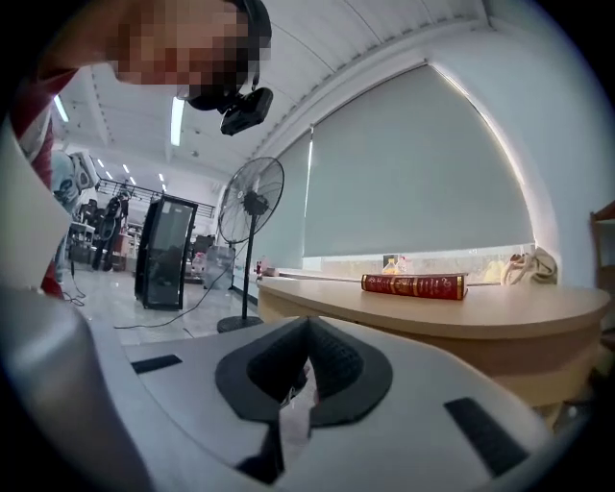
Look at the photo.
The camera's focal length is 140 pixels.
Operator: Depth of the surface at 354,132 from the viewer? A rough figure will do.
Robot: 49 inches
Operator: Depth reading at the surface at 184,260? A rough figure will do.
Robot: 43 inches
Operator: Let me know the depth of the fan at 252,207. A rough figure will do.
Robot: 44 inches
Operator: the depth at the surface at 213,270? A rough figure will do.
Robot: 92 inches
